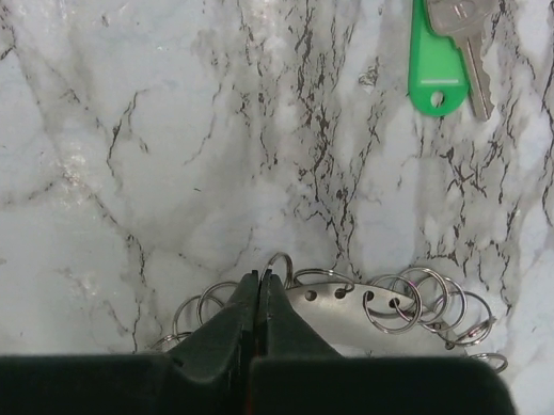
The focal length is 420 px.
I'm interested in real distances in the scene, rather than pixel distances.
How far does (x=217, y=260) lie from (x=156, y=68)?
0.227ft

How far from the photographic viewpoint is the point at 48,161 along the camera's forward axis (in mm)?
139

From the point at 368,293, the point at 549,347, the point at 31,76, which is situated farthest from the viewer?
the point at 549,347

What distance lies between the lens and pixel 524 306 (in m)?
0.181

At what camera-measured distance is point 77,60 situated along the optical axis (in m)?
0.133

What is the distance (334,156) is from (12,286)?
0.407 ft

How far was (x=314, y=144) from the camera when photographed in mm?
150

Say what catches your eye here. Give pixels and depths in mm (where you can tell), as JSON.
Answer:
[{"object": "keyring", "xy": [394, 306]}, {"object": "green key", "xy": [437, 61], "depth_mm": 148}]

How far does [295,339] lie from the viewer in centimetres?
8.7

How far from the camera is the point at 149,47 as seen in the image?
0.135 meters

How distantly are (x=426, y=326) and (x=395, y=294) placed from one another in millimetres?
23

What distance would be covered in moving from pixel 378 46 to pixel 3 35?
11.9cm

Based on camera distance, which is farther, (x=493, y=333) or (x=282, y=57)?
(x=493, y=333)

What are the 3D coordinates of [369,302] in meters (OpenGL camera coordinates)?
(0.038, -0.039, -0.168)

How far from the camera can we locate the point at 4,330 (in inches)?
5.91

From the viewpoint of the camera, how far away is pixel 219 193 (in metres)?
0.150

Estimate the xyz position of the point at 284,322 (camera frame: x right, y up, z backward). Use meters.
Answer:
(0.002, -0.027, -0.098)

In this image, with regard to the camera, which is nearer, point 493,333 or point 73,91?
point 73,91
